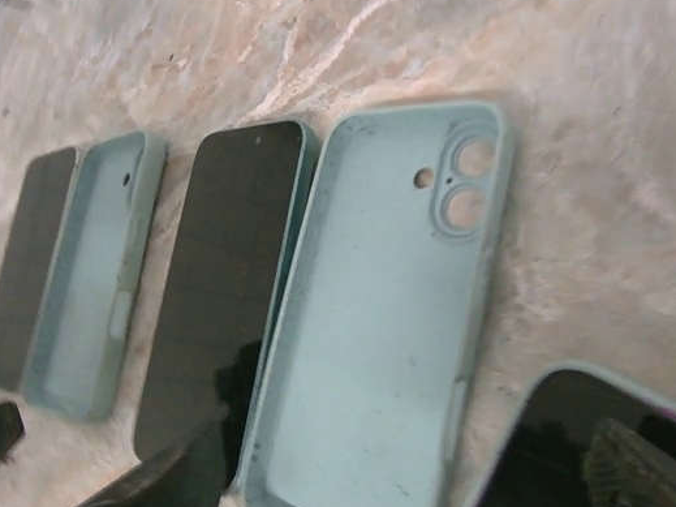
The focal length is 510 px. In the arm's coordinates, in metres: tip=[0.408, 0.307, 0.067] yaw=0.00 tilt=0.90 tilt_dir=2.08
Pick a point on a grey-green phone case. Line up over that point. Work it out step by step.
Grey-green phone case: at (349, 451)
Where the gripper would land: (497, 441)
Gap right in the picture ≈ -0.055 m
Gap up in the picture ≈ -0.005 m
Picture right, in the arm's axes = (cos(yaw), sin(yaw)) = (cos(0.00), sin(0.00)) = (1.000, 0.000)
Picture up, in the arm's axes = (-sin(yaw), cos(yaw)) = (0.000, 1.000)
Move = gap right × picture right + gap up × picture up = -0.055 × (1.000, 0.000) + (-0.005) × (0.000, 1.000) = (-0.055, -0.005) m
Goal = tip + move = (0.408, 0.307) + (-0.055, -0.005) = (0.353, 0.302) m
Length of the move = √((-0.055)² + (-0.005)²) = 0.055 m
Lined up already (within 0.02 m)? 0.055 ≥ 0.02, so no
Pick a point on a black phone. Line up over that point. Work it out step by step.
Black phone: at (34, 232)
Where the gripper would land: (497, 441)
Gap right in the picture ≈ -0.290 m
Gap up in the picture ≈ 0.114 m
Picture right, in the arm's axes = (cos(yaw), sin(yaw)) = (cos(0.00), sin(0.00)) = (1.000, 0.000)
Picture up, in the arm's axes = (-sin(yaw), cos(yaw)) = (0.000, 1.000)
Move = gap right × picture right + gap up × picture up = -0.290 × (1.000, 0.000) + 0.114 × (0.000, 1.000) = (-0.290, 0.114) m
Goal = tip + move = (0.408, 0.307) + (-0.290, 0.114) = (0.118, 0.421) m
Length of the move = √((-0.290)² + 0.114²) = 0.312 m
Lined up already (within 0.02 m)? 0.312 ≥ 0.02, so no
